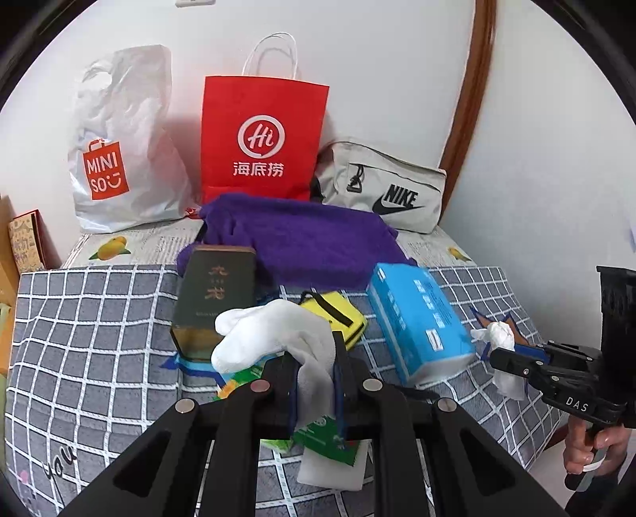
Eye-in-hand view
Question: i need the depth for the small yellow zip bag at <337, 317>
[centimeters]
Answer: I'd say 27.9 cm.

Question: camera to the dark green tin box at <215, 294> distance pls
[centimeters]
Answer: It's about 21.7 cm away.

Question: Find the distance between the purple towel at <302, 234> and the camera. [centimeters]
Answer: Somewhere near 43.6 cm.

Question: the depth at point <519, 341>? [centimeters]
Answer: Its depth is about 32.0 cm.

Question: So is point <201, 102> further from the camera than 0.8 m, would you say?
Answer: no

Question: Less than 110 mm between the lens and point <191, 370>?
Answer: no

